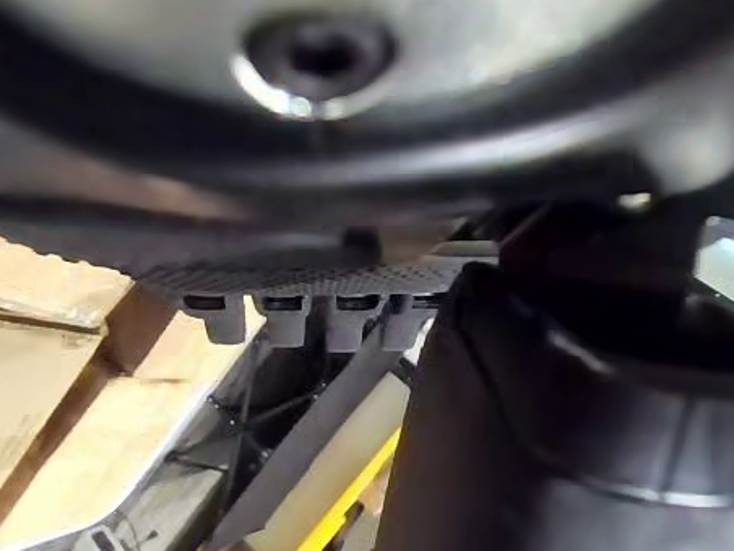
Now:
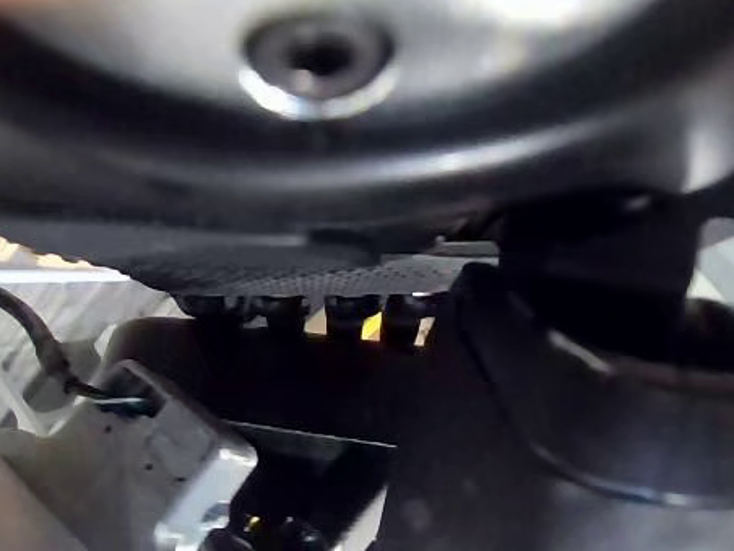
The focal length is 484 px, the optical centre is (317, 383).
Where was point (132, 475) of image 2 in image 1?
out of view
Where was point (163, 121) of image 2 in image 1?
on the gripper
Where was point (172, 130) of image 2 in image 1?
on the gripper
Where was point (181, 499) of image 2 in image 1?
out of view
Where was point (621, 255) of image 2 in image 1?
on the gripper
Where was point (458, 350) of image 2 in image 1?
on the gripper
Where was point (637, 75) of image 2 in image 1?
on the gripper
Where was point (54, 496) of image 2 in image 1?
out of view
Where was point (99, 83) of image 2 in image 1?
on the gripper
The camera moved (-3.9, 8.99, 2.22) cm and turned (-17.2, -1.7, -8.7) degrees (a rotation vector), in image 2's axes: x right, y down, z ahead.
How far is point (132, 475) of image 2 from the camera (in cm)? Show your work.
Match in image 1: out of view, so can't triangulate
Depth by eye ≈ 13.3 cm
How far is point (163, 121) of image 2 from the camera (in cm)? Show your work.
Match in image 1: it moves with the camera, so can't triangulate
Depth by eye ≈ 4.4 cm
